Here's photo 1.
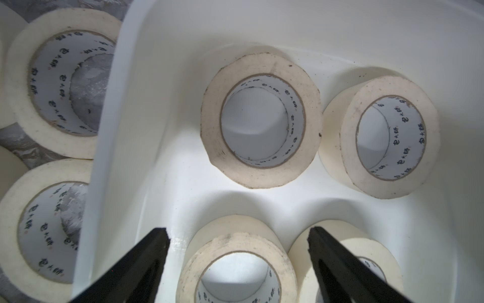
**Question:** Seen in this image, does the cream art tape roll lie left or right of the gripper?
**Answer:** right

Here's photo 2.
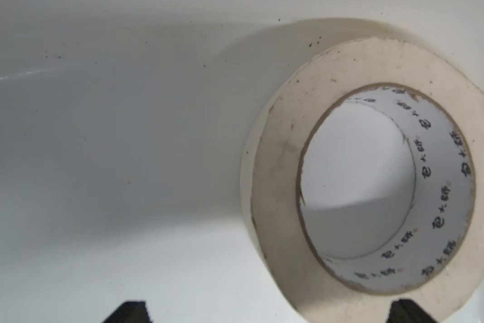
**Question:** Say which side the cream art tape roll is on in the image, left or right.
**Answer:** right

